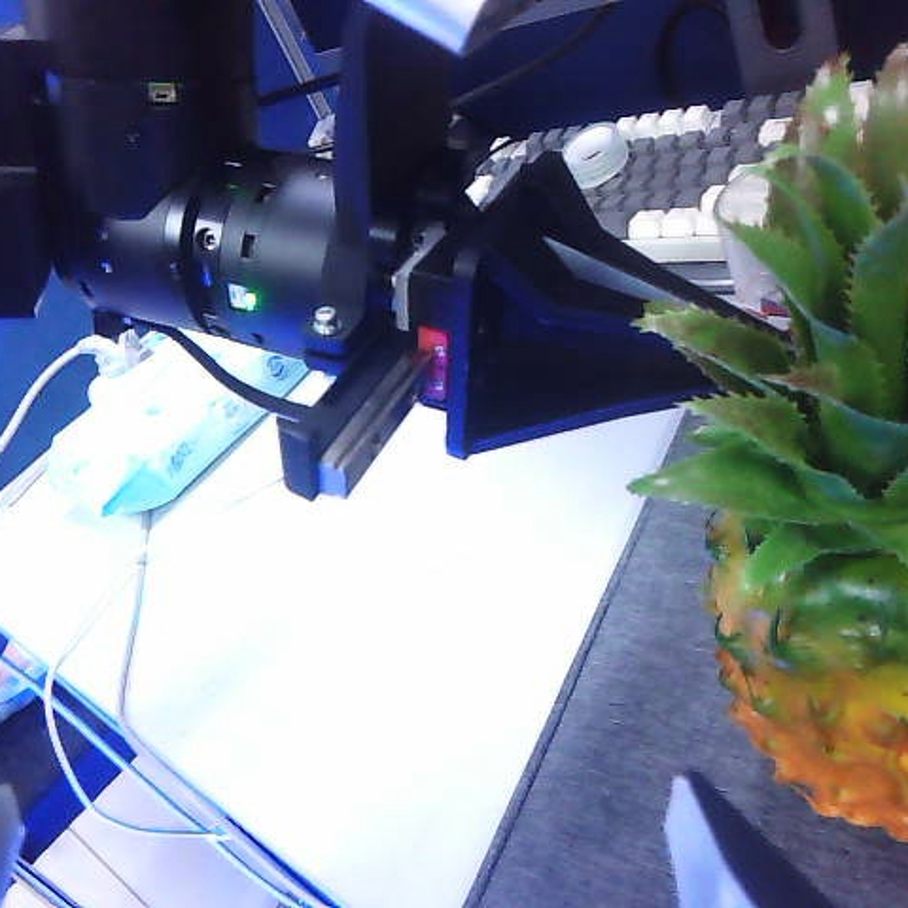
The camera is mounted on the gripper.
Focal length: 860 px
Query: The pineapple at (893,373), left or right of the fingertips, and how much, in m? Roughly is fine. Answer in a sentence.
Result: Taken left-right from the claw, the pineapple at (893,373) is located 0.10 metres to the right.
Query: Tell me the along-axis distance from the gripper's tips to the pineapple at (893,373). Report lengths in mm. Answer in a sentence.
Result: The remaining forward travel before the fingers are even with the pineapple at (893,373) is 102 millimetres.
